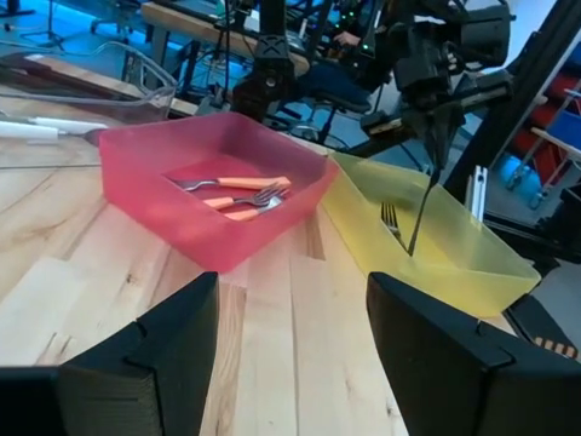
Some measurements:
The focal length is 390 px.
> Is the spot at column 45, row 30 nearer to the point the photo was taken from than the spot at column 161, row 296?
No
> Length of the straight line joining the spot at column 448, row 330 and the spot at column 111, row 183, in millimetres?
It comes to 370mm.
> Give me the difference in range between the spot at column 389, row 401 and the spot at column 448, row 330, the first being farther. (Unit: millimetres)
About 235mm.
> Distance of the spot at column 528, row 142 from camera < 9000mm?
Yes
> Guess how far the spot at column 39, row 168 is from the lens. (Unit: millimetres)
Depth: 388mm.
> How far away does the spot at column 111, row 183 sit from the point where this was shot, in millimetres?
376mm from the camera.
